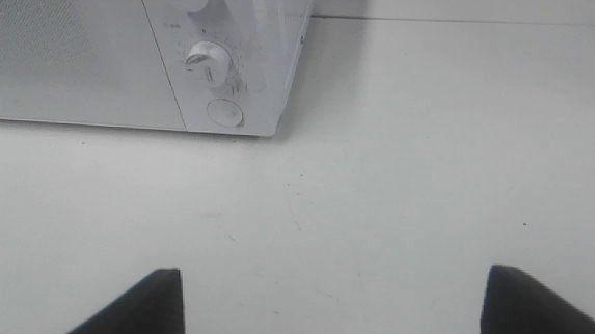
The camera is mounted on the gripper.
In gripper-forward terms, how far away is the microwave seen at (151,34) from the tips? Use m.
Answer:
0.356
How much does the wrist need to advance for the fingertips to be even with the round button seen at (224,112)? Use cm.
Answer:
38.8
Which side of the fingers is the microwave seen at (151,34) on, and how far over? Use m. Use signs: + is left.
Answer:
0.146
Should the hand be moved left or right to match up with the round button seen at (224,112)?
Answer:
left
